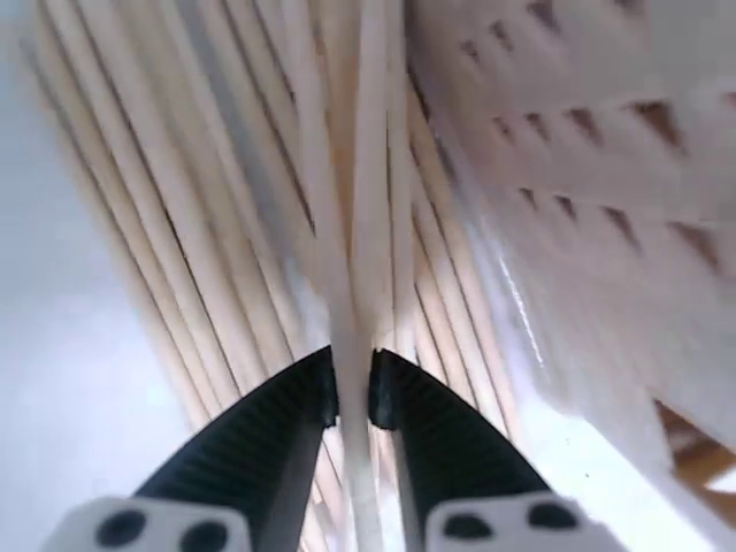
Report the depth value at the chopsticks at pixel (x=219, y=174).

0.130m

Could you estimate how far the spot at (x=416, y=337) is from the camera?

0.148m

Quick check: how far is the chopsticks at pixel (x=219, y=174) from the spot at (x=439, y=129)?

0.058m

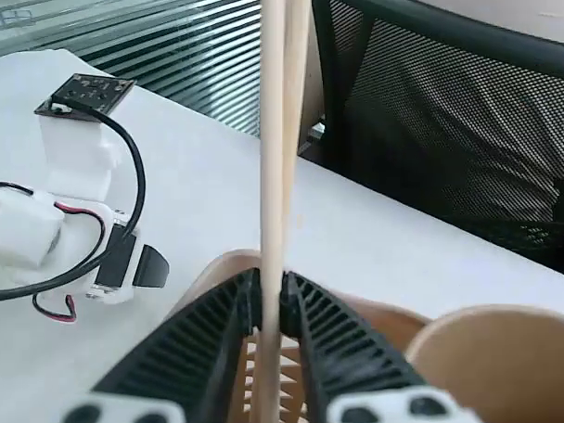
Report the depth value at the basket at pixel (x=212, y=271).

0.153m

Could you estimate how far the spot at (x=224, y=321) is from the camera?

0.106m

Quick check: how far is the basket at pixel (x=212, y=271) from the spot at (x=220, y=306)?

0.044m

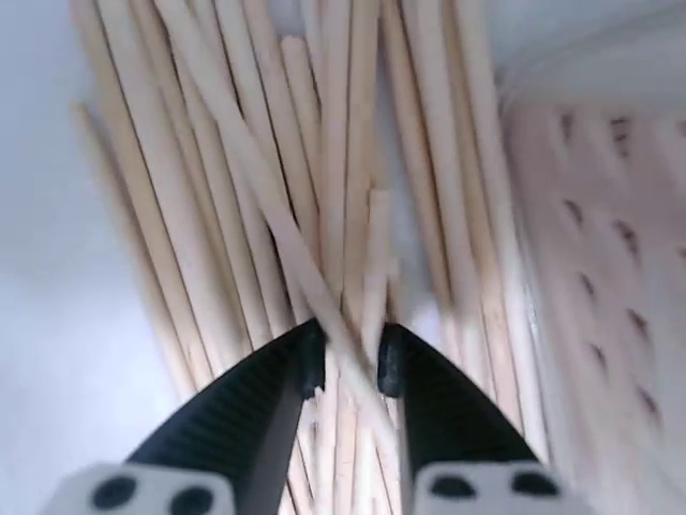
Report the depth value at the chopsticks at pixel (x=269, y=205).

0.115m

Could you estimate how far the spot at (x=26, y=359) is from the camera?

0.128m

Quick check: how far is the basket wall at pixel (x=600, y=247) from the chopsticks at pixel (x=269, y=205)?

0.071m

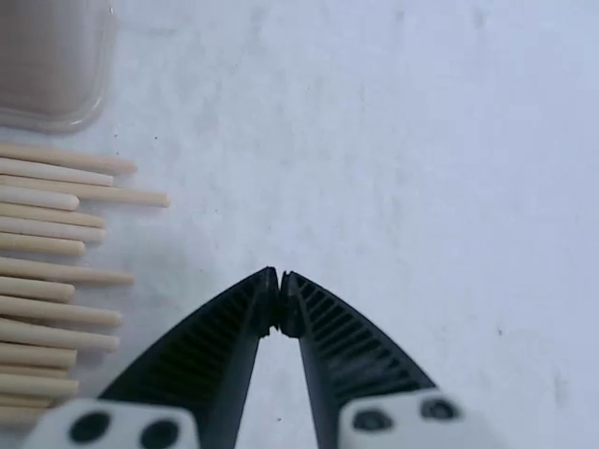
Report the depth value at the basket at pixel (x=51, y=65).

0.133m

Could you estimate how far the spot at (x=301, y=203) is from the camera?

0.187m

Quick check: how far is the spot at (x=552, y=108) from the basket at pixel (x=51, y=65)?

0.273m

